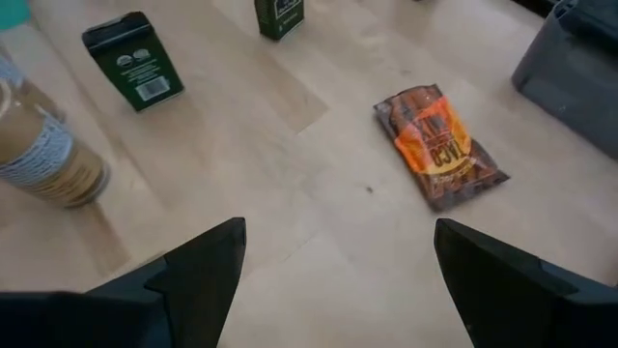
depth of the surface at 585,253 - 0.265 metres
nearer to lens (the surface at 46,176 / the surface at 266,146) - the surface at 46,176
the surface at 274,248 → the surface at 506,171 length - 0.232 metres
the surface at 547,171 depth estimate - 0.299 metres
the surface at 46,176 / the surface at 585,253 distance - 0.446 metres
the surface at 255,239 observed depth - 0.274 metres
spatial distance the surface at 547,171 to the surface at 266,146 - 0.275 metres
the surface at 274,248 range from camera - 0.271 metres
